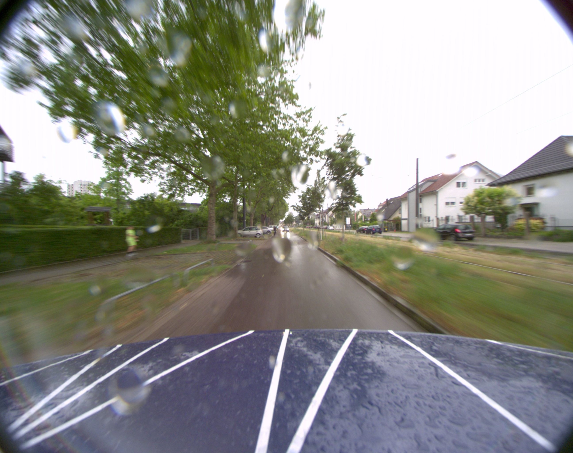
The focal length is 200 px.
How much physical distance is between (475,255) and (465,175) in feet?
101

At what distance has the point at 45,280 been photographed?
20.4 feet

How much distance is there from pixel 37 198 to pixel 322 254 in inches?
620

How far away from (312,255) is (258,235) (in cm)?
1437

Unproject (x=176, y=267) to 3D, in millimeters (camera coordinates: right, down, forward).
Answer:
(-4784, 1642, 8634)

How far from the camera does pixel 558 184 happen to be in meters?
20.4

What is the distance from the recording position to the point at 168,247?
51.9 ft

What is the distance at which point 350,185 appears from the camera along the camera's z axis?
9625 millimetres

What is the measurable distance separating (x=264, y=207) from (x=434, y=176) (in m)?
34.4

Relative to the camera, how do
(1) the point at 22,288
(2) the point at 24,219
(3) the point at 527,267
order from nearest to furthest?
(1) the point at 22,288 → (3) the point at 527,267 → (2) the point at 24,219

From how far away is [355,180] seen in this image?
1018cm

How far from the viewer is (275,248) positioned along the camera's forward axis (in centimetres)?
1516

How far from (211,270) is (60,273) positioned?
5.28m

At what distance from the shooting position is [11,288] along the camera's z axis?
5242 mm

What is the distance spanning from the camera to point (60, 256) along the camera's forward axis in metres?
8.46

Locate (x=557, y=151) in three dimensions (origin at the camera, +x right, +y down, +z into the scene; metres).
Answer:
(28.97, -8.29, 21.56)

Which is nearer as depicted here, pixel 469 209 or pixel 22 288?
pixel 22 288

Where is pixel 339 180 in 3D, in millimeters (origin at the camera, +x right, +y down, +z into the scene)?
(2861, -2658, 11133)

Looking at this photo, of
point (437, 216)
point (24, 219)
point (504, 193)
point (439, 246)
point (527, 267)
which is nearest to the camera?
point (527, 267)

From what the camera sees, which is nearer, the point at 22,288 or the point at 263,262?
the point at 22,288

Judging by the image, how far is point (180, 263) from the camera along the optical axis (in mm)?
9424

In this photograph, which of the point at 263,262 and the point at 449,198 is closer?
the point at 263,262

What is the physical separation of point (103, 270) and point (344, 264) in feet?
30.1
